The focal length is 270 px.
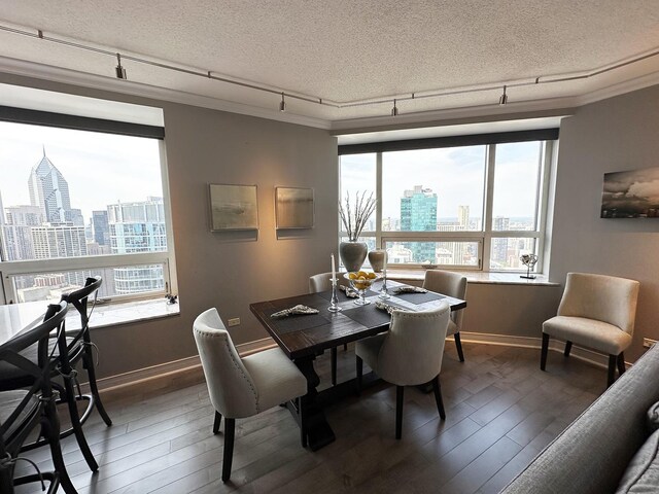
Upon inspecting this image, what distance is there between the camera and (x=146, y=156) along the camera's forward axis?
112 inches

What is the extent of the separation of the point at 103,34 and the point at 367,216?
2.82 meters

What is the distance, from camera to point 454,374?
254 centimetres

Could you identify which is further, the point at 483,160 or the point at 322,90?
the point at 483,160

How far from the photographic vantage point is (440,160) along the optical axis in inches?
142

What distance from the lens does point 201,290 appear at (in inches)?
107

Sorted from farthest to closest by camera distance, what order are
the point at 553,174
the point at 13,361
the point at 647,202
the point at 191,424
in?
the point at 553,174 > the point at 647,202 > the point at 191,424 > the point at 13,361

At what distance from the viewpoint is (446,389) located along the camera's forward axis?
7.59 ft

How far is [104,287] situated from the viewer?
2758 millimetres

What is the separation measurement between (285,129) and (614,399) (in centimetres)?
318

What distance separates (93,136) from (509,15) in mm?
3504

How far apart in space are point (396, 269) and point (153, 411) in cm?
303

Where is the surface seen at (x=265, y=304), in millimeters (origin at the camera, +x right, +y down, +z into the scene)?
(-557, 495, 2338)

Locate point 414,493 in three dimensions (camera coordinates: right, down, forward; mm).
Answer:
(454, 1319, 1445)

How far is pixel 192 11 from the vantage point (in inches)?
59.3

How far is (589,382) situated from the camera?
238 cm

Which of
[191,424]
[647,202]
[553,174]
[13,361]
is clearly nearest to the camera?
[13,361]

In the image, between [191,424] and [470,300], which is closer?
[191,424]

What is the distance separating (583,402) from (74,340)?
12.0ft

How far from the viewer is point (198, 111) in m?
2.57

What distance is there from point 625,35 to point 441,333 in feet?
7.40

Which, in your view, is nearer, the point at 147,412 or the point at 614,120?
the point at 147,412

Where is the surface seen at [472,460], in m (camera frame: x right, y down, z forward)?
(0.87, 1.30, 1.64)
